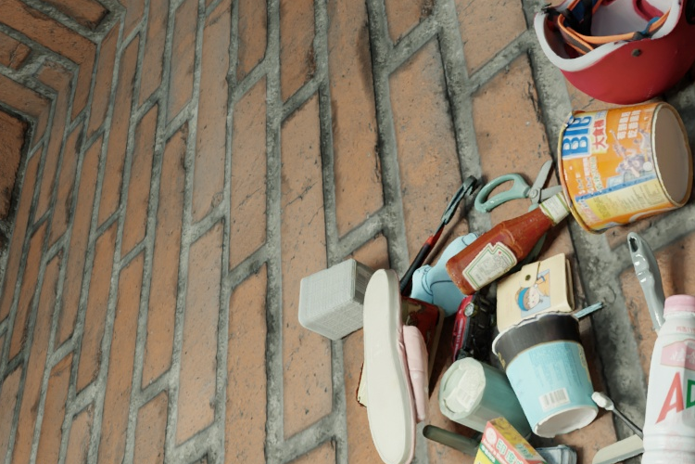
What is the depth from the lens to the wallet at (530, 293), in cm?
111.5
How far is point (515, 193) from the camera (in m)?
1.182
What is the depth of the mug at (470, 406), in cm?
105.5
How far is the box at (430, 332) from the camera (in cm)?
119.5
